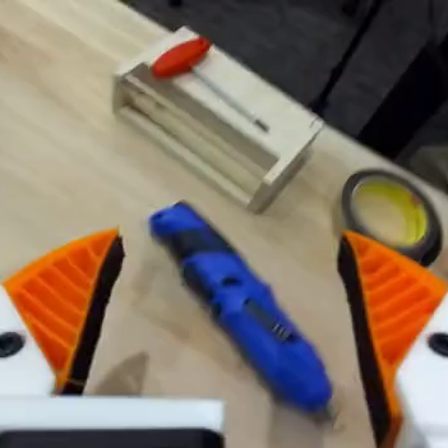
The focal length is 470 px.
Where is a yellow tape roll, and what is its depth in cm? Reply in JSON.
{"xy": [388, 211], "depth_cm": 50.0}
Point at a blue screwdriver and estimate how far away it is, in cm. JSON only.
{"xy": [241, 306], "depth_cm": 36.5}
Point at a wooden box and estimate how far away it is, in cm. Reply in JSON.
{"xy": [216, 116], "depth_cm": 44.5}
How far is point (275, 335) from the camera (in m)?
0.358
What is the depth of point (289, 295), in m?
0.425
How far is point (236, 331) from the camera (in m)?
0.367
